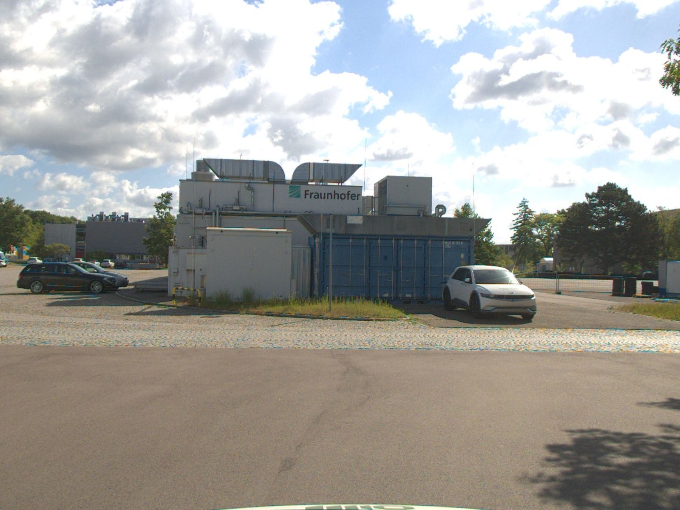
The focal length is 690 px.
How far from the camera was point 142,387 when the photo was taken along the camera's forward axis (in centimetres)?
823

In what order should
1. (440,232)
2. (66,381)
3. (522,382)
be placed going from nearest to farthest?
(66,381) → (522,382) → (440,232)

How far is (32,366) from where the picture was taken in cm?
953

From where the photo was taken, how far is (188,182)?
104 feet

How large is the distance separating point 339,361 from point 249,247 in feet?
47.4

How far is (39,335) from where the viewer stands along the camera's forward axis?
1418cm

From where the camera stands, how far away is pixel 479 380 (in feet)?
31.0

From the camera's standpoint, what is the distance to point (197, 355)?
1127cm

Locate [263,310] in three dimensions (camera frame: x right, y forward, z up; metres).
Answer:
(-2.51, 22.35, -1.72)

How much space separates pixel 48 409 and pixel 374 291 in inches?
784

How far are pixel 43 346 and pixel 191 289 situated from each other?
12.6 meters

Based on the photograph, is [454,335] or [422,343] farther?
[454,335]

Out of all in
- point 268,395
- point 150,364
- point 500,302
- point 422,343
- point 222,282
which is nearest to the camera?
point 268,395

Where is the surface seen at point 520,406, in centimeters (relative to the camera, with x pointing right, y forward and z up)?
(200, 767, -160)

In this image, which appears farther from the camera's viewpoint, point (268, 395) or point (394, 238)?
point (394, 238)

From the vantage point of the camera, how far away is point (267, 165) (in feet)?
106

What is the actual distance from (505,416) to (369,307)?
14469mm

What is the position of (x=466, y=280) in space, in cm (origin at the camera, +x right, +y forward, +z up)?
(417, 2274, -80)

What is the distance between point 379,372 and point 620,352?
592 cm

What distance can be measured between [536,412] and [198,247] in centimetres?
2299

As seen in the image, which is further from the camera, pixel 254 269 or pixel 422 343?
pixel 254 269

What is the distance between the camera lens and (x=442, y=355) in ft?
40.1

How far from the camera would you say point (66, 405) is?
706 cm
